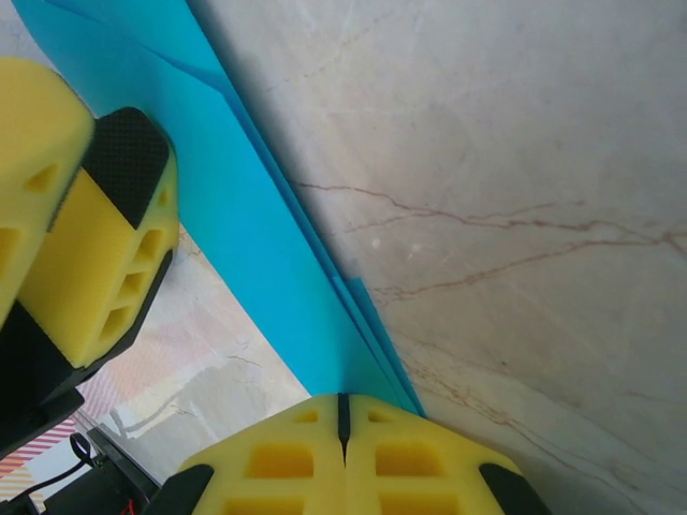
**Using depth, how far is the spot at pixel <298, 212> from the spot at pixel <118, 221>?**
1.9 inches or so.

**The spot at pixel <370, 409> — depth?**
It's 3.2 inches away.

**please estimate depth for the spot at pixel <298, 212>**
3.1 inches.

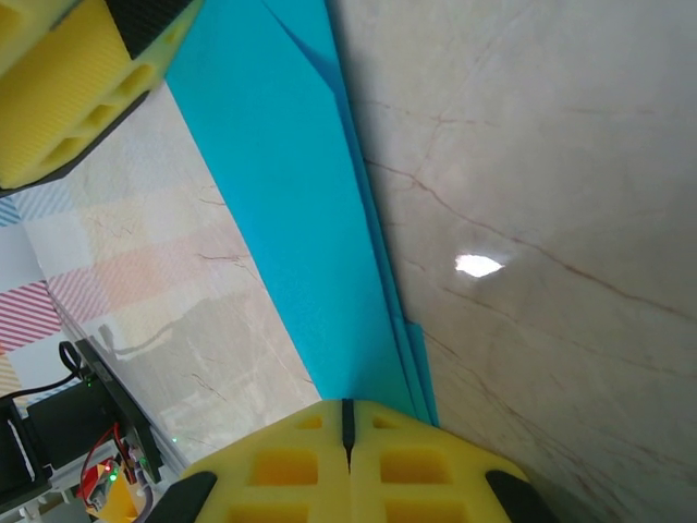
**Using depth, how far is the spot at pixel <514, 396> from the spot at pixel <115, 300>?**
10.0 inches or so.

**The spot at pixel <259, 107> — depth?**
It's 3.1 inches away.

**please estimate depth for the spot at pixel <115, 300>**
10.1 inches.

